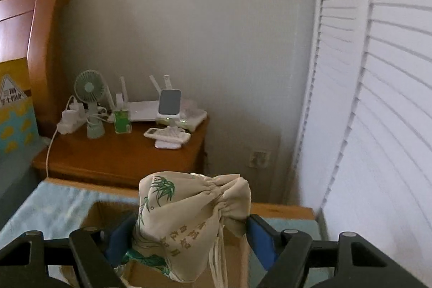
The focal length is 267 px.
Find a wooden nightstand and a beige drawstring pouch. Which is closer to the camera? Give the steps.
Wooden nightstand: pixel (126, 154), depth ≈ 72.7 cm
Beige drawstring pouch: pixel (190, 218), depth ≈ 12.3 cm
Depths: 12.3 < 72.7
Answer: beige drawstring pouch
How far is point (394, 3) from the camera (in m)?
0.21
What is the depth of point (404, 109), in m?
0.21
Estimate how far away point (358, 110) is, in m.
0.34
